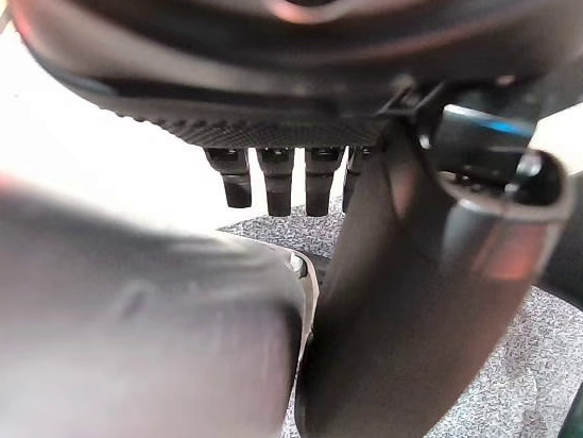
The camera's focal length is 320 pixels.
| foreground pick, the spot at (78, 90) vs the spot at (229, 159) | the spot at (78, 90) |
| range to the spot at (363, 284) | 7 cm |
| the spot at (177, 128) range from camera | 8 cm |
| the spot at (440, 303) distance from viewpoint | 6 cm |
